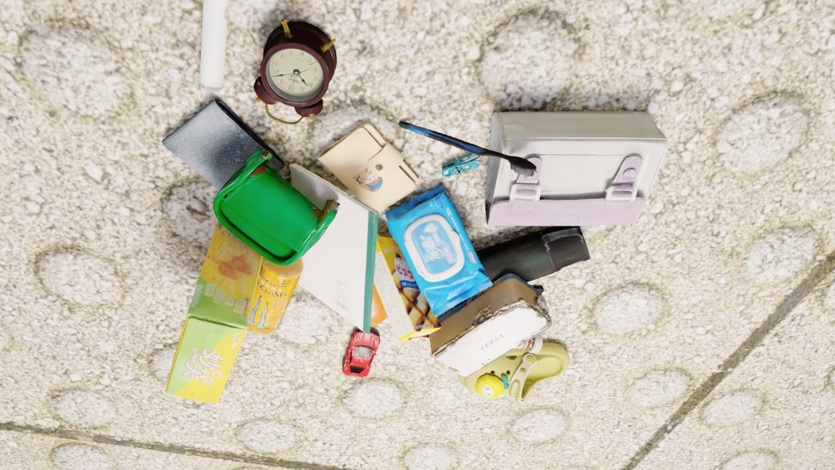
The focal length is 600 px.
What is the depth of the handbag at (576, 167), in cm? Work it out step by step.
Endpoints: (487, 169), (660, 167)
Real span: about 21.6 cm
Span in the image = sqrt((660 - 487)^2 + (169 - 167)^2) = 173 px
Depth = focal length * real span / span in the image = 600 * 21.6 / 173 = 74.9 cm
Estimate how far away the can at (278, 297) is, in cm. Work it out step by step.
Endpoints: (282, 266), (263, 335)
Real span: about 10.4 cm
Span in the image = sqrt((282 - 263)^2 + (335 - 266)^2) = 72 px
Depth = focal length * real span / span in the image = 600 * 10.4 / 72 = 86.7 cm
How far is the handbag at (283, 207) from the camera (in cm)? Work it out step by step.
Endpoints: (230, 177), (317, 241)
Real span: about 13.2 cm
Span in the image = sqrt((317 - 230)^2 + (241 - 177)^2) = 108 px
Depth = focal length * real span / span in the image = 600 * 13.2 / 108 = 73.3 cm
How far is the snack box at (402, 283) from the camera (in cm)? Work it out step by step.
Endpoints: (377, 236), (426, 335)
Real span: about 14.8 cm
Span in the image = sqrt((426 - 377)^2 + (335 - 236)^2) = 110 px
Depth = focal length * real span / span in the image = 600 * 14.8 / 110 = 80.7 cm
